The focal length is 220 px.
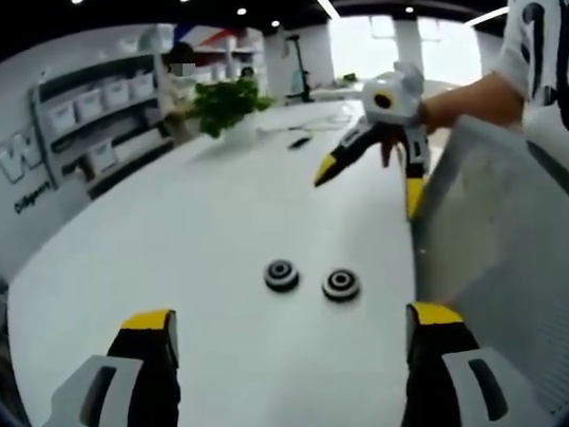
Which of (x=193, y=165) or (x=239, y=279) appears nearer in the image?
(x=239, y=279)

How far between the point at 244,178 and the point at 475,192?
0.525 meters

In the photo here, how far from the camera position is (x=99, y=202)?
0.743m

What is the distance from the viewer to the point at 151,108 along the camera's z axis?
2.257 meters

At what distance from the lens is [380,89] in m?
0.222

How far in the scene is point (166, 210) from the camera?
1.708 ft

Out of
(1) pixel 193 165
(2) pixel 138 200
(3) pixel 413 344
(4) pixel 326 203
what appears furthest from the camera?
(1) pixel 193 165

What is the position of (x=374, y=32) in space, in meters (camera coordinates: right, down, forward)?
(1.775, -3.578, 3.104)

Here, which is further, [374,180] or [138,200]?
[138,200]

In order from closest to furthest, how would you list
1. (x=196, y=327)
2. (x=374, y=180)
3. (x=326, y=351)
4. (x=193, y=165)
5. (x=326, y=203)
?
(x=326, y=351), (x=196, y=327), (x=326, y=203), (x=374, y=180), (x=193, y=165)

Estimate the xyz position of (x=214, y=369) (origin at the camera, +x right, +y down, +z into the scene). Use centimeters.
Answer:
(-7.4, 16.5, 18.8)

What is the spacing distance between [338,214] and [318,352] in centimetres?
24.2

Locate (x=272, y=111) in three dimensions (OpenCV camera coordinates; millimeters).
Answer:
(-96, -822, 1682)

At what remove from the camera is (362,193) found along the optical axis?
1.387 ft

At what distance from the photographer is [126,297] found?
0.936ft

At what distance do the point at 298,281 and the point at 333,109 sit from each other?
1.349m

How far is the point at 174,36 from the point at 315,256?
375.3 centimetres

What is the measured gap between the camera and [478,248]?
0.579 feet

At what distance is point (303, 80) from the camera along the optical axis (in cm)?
191.2

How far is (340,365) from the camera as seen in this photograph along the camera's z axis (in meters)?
0.176

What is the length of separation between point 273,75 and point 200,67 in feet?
6.603

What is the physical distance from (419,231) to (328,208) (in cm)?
17.2

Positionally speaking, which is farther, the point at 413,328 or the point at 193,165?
the point at 193,165
